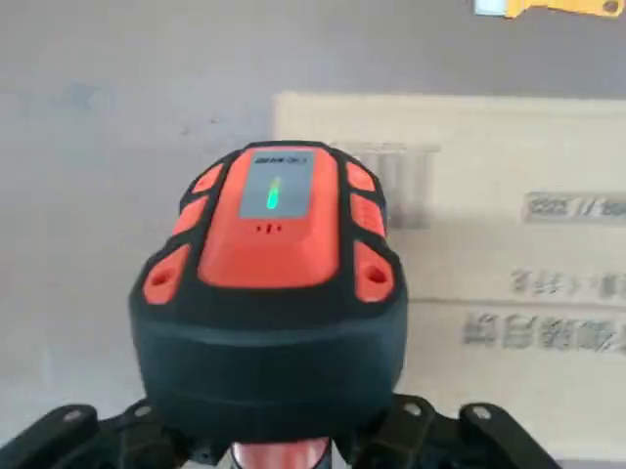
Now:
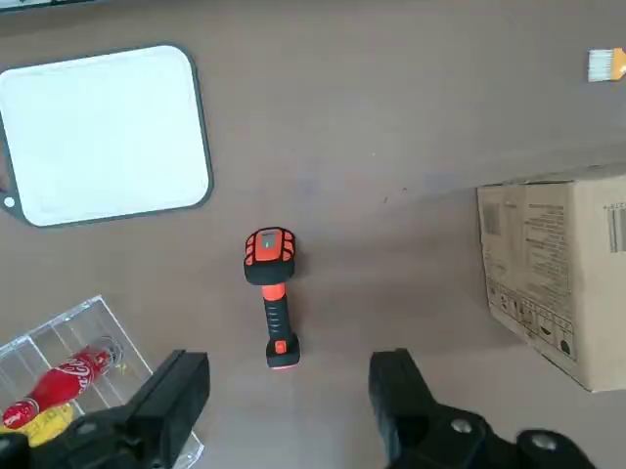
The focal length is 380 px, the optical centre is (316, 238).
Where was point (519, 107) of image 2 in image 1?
[380, 34]
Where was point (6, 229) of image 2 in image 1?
out of view
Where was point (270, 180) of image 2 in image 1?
[36, 76]
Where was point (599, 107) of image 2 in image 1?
[485, 54]
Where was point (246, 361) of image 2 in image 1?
out of view
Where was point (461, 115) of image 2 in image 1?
[299, 31]
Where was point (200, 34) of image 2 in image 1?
out of view
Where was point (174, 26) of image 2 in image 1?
out of view
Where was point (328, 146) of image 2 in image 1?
[116, 42]
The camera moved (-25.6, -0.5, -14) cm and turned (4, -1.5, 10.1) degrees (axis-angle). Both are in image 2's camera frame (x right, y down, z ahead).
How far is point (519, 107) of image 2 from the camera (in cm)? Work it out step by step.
Same point in image 1: (380, 34)
Lens distortion: small
Without the rotation = (380, 34) rotated by (-4, 1.5, -10.1) degrees = (354, 58)
Shift in x = 354 - 519 = -165 px
Pixels from centre = 354 - 316 = 38 px
Depth = (focal length * move right - pixels from centre * move ahead) / shift = (380 * (-25.6) - 38 * (-14)) / (-165) = (-9728 - (-532)) / (-165) = -9196 / (-165) = 55.7 cm
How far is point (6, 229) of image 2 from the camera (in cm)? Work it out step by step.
Same point in image 1: out of view, so can't triangulate
Estimated depth ~ 60.4 cm
